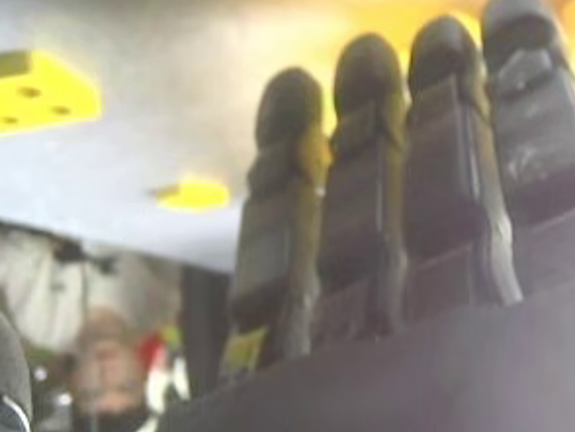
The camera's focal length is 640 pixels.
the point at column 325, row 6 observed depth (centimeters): 18.8
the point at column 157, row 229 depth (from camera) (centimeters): 45.7
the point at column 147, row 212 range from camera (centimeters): 40.4
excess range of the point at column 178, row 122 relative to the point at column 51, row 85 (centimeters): 6.1
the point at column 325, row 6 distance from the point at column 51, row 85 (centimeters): 8.5
